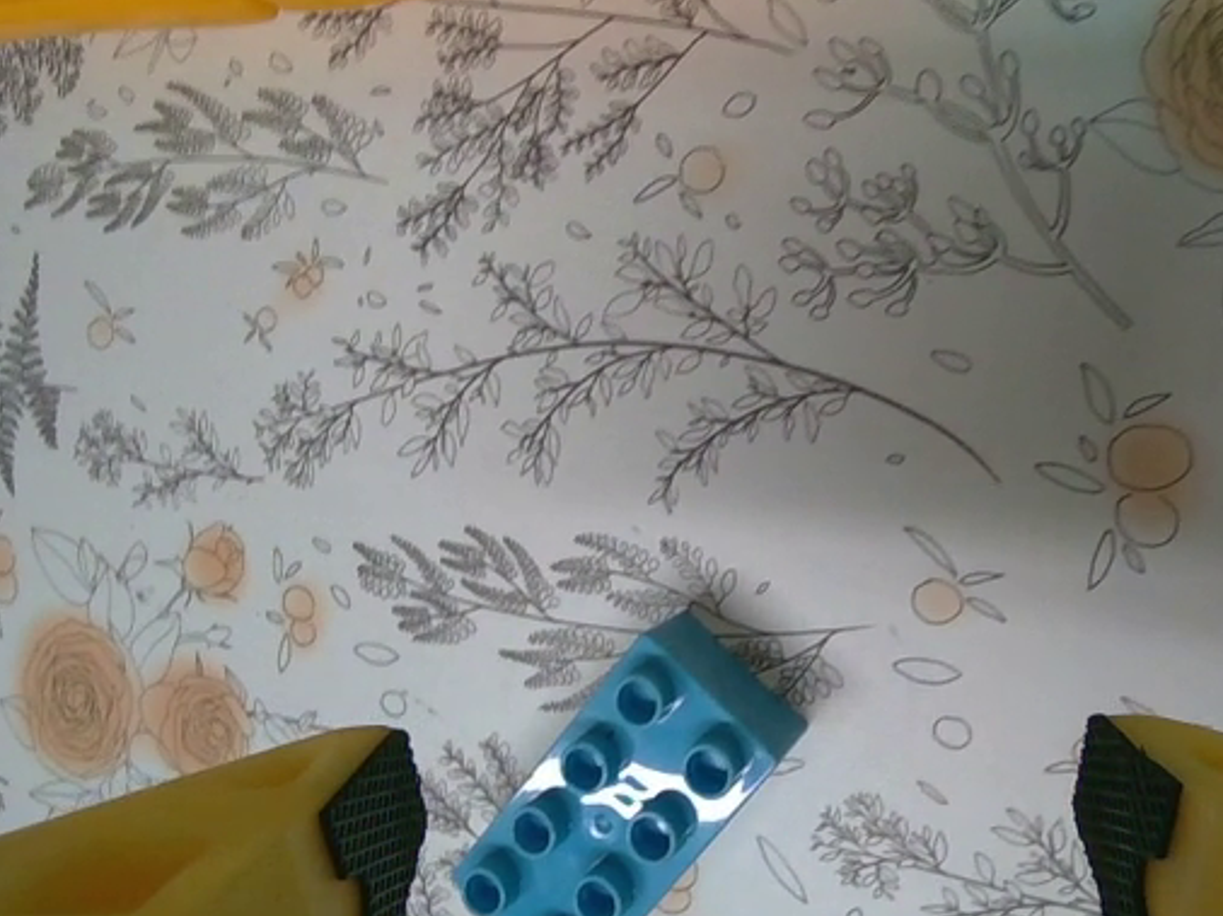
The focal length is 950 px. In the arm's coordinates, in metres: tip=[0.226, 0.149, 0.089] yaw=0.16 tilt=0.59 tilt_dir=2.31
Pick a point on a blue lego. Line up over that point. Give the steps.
Blue lego: at (677, 733)
Spot straight below the gripper: (894, 623)
Offset right in the picture ≈ -0.033 m
Offset up in the picture ≈ -0.017 m
Picture right, in the arm's axes = (cos(yaw), sin(yaw)) = (cos(0.16), sin(0.16)) = (0.987, 0.159)
Picture up, in the arm's axes = (-sin(yaw), cos(yaw)) = (-0.159, 0.987)
Move = offset right × picture right + offset up × picture up = -0.033 × (0.987, 0.159) + (-0.017) × (-0.159, 0.987) = (-0.030, -0.022) m
Target = tip + move = (0.226, 0.149) + (-0.030, -0.022) = (0.196, 0.127) m
Distance to move = √((-0.030)² + (-0.022)²) = 0.037 m
Already lined up (within 0.02 m)? 0.037 ≥ 0.02, so no
